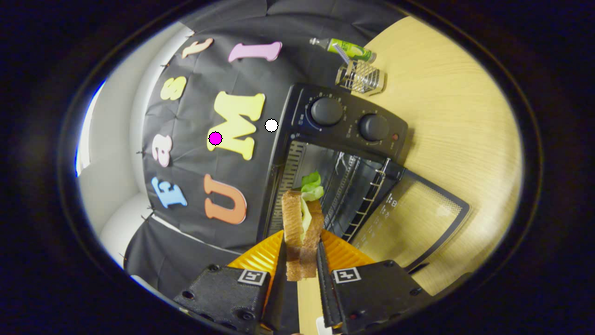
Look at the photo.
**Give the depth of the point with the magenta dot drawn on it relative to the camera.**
725 millimeters

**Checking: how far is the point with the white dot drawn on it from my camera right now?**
668 millimeters

